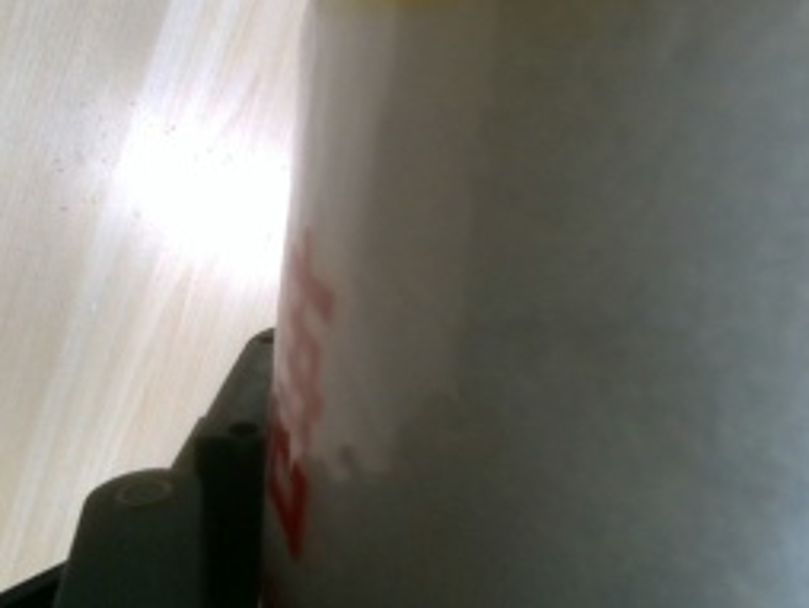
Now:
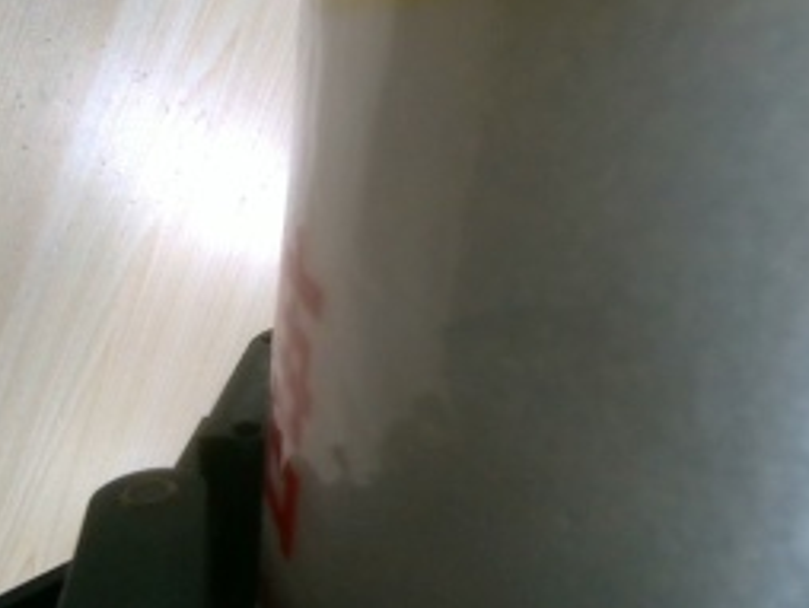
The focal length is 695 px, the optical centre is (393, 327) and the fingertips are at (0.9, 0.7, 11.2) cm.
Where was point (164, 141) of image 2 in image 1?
[193, 188]
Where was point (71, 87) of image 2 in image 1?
[105, 146]
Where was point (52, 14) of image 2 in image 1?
[86, 79]
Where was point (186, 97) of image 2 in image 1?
[212, 144]
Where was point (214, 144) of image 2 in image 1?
[241, 186]
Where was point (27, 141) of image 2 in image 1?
[66, 203]
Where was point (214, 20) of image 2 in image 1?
[236, 67]
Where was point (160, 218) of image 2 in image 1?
[192, 263]
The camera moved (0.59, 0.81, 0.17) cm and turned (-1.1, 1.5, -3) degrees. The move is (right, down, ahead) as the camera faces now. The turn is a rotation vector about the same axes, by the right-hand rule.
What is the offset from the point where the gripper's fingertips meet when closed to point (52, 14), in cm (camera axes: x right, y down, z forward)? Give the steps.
Match in image 1: (86, 79)
Lens distortion: small
Without the rotation = (86, 79) rotated by (1.1, -1.5, 3) degrees = (76, 44)
Parallax in y = 44 − 14 = 30 px
Pixels from centre = 44 − 327 = -283 px
Depth = (focal length × move down − pixels from centre × move ahead) / parallax = (695 × 0.81 − (-283) × 0.17) / 30 = (562.95 − (-48.11)) / 30 = 611.06 / 30 = 20.4 cm
Right of the camera = (x − centre x) × depth / focal length = (52 − 393) × 20.4 / 695 = -10.0 cm
Down from the camera = (y − centre y) × depth / focal length = (14 − 327) × 20.4 / 695 = -9.2 cm
From the fingertips = (right, down, depth) − fingertips = (-10.0, -9.2, 20.4) − (0.9, 0.7, 11.2) = (-10.9, -9.9, 9.2) cm
Between the fingers? no
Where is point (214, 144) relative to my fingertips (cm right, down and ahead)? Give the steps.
Match in image 1: (241, 186)
Lens distortion: small
Without the rotation = (241, 186) rotated by (1.1, -1.5, 3) degrees = (229, 163)
Parallax in y = 163 − 144 = 19 px
Pixels from centre = 163 − 327 = -164 px
Depth = (focal length × move down − pixels from centre × move ahead) / parallax = (695 × 0.81 − (-164) × 0.17) / 19 = (562.95 − (-27.88)) / 19 = 590.83 / 19 = 31.1 cm
Right of the camera = (x − centre x) × depth / focal length = (214 − 393) × 31.1 / 695 = -8.0 cm
Down from the camera = (y − centre y) × depth / focal length = (144 − 327) × 31.1 / 695 = -8.2 cm
From the fingertips = (right, down, depth) − fingertips = (-8.0, -8.2, 31.1) − (0.9, 0.7, 11.2) = (-8.9, -8.9, 19.9) cm
Between the fingers? no
